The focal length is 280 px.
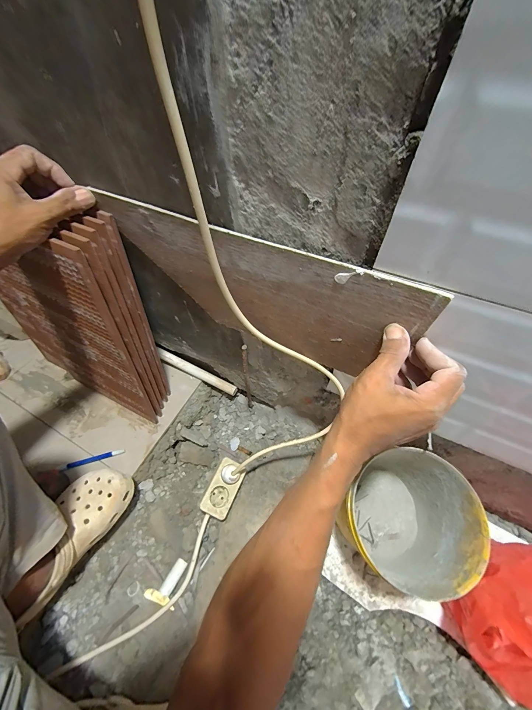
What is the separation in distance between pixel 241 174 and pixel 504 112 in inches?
6.89

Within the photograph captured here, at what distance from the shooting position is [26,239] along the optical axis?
0.979ft

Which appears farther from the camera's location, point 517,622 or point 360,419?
point 517,622

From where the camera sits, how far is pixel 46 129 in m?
0.296

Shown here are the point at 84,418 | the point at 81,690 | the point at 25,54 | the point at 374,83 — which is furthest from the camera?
the point at 84,418

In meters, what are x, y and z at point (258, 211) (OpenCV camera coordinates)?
(-0.007, -0.134, 0.257)

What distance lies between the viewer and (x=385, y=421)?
0.237 meters

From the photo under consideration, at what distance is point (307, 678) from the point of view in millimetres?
473

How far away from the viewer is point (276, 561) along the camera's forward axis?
23.6 cm

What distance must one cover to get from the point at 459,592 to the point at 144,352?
57.9 cm

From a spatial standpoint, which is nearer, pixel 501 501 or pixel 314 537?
pixel 314 537

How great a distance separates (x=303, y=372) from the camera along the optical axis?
453 millimetres

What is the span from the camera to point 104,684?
0.441 m

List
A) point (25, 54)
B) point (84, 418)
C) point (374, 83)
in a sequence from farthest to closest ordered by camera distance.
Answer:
1. point (84, 418)
2. point (25, 54)
3. point (374, 83)

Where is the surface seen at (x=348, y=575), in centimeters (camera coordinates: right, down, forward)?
(15.3, 40.9, 51.0)

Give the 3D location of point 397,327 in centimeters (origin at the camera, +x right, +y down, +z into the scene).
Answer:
(12.9, -2.7, 27.1)

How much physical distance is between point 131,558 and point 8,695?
24.3 centimetres

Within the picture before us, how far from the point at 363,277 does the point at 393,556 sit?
20.91 inches

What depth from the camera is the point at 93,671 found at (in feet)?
1.477

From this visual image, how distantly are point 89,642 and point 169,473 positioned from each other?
0.277 metres

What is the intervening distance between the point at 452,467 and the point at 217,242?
1.528 feet

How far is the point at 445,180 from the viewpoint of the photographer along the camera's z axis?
0.552 feet

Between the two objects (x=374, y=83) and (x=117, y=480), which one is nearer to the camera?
(x=374, y=83)
